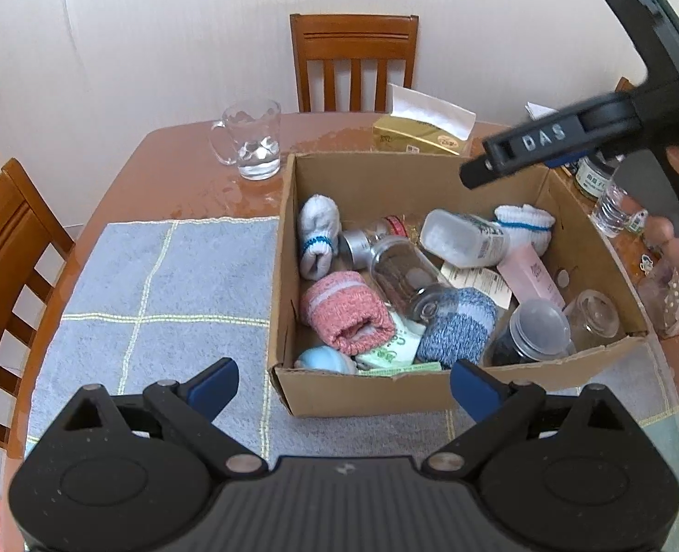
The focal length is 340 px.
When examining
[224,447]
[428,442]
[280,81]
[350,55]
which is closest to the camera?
[224,447]

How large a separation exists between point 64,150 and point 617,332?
1.82 metres

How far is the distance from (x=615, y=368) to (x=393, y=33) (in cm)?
100.6

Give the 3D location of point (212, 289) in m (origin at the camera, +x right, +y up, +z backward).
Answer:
(-0.128, -0.013, -0.331)

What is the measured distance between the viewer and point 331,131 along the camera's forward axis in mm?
540

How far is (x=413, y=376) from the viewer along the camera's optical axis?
17.7 centimetres

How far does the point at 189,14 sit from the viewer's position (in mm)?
787

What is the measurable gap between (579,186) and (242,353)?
0.57 metres

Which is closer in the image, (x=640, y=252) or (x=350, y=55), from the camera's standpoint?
(x=640, y=252)

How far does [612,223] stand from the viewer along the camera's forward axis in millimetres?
385

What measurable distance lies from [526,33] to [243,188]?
3.464 feet

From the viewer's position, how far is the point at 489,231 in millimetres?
293

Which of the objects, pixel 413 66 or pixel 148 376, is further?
pixel 413 66

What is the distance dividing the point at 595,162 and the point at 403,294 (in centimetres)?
43.7

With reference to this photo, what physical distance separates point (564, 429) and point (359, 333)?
21.6cm

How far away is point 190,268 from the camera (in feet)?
1.14

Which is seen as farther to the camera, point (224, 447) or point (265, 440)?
point (265, 440)

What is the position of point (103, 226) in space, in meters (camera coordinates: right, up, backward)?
(-0.331, 0.070, -0.397)

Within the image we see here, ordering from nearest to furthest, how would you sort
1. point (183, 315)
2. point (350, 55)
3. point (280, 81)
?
point (183, 315), point (350, 55), point (280, 81)

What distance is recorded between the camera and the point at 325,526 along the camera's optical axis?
0.04 metres

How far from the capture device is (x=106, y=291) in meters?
0.33

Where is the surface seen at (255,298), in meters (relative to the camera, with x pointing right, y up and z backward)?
(-0.081, -0.022, -0.324)

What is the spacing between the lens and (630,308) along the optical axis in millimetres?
207
